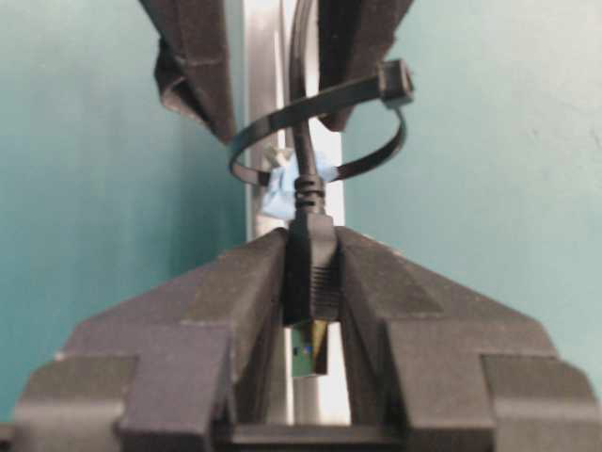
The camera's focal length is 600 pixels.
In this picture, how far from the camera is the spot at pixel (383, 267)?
about 0.111 m
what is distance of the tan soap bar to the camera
no tan soap bar visible
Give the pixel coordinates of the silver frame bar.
(263, 56)
